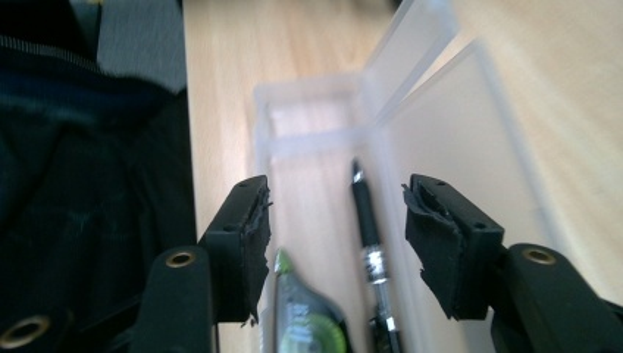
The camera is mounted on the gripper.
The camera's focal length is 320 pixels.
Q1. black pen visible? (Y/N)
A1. Y

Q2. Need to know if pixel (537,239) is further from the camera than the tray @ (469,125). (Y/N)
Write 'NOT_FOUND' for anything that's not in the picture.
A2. N

